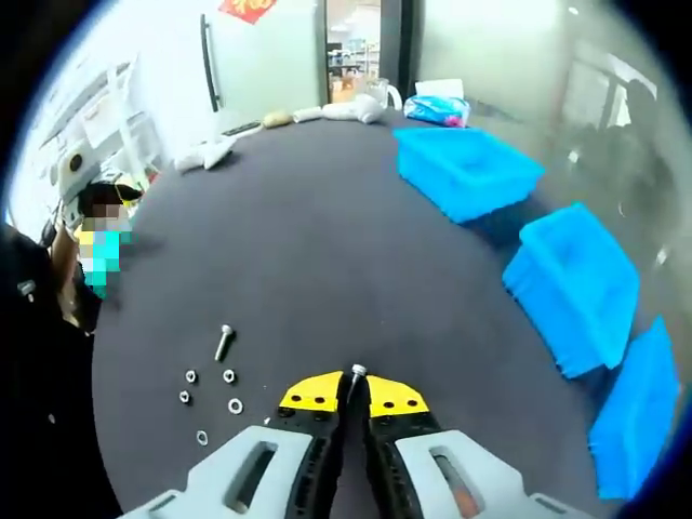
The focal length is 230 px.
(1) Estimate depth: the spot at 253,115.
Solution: About 116.3 cm.
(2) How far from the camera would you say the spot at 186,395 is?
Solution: About 10.1 cm.
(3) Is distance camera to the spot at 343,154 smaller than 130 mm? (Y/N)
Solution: N.
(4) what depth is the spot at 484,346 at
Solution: About 12.8 cm.
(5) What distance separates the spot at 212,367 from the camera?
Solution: About 11.8 cm.
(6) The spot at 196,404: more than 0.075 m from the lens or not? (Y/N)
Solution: Y.
